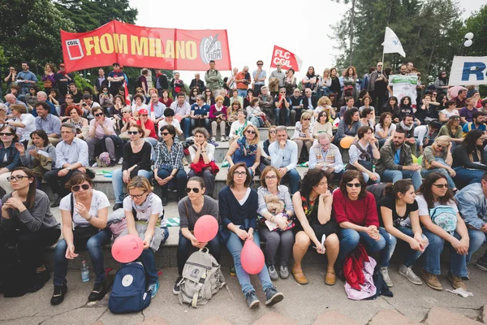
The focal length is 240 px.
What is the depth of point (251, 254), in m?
2.717
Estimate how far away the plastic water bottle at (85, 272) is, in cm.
304.1
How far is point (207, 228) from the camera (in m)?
2.812
